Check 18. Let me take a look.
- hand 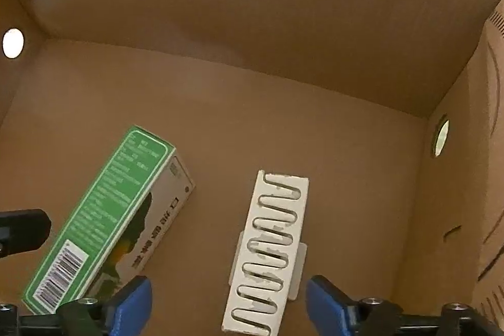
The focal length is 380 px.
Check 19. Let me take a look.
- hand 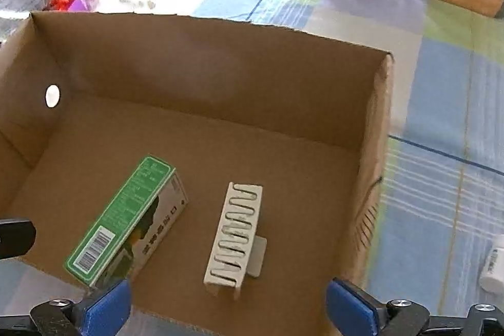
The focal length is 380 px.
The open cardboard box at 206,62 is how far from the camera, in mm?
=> 316
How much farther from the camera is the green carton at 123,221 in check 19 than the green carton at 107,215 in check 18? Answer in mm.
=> 95
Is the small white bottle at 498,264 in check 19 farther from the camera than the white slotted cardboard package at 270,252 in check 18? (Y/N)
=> Y
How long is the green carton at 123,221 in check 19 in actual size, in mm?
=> 114
